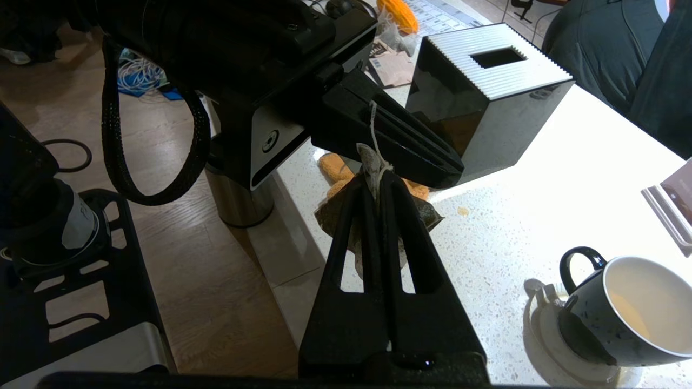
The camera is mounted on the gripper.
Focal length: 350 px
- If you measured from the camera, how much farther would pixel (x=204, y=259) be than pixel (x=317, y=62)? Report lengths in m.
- 1.122 meters farther.
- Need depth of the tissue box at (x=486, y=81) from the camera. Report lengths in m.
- The camera is 0.383 meters from the tissue box at (x=486, y=81).
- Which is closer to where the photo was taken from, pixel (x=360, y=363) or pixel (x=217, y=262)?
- Pixel (x=360, y=363) is the nearer one.
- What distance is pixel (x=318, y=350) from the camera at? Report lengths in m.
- Estimated at 0.070 meters.
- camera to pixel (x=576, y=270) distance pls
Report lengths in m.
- It's 0.423 meters away.
